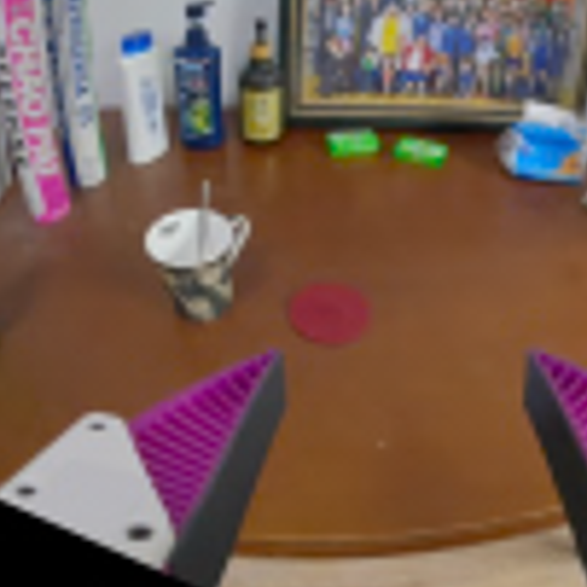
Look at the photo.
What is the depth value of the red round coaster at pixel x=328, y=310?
around 57.3 cm

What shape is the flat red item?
Round, like a disc

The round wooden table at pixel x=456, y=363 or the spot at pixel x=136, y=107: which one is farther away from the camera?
the spot at pixel x=136, y=107

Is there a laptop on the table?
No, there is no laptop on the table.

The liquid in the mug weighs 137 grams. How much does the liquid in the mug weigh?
137 grams

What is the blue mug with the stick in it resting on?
The mug isn't blue; it's white inside with a dark pattern outside, and it rests on the brown table.

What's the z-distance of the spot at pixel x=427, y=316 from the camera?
around 56.0 cm

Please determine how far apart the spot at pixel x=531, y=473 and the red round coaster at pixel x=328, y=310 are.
around 28.0 cm

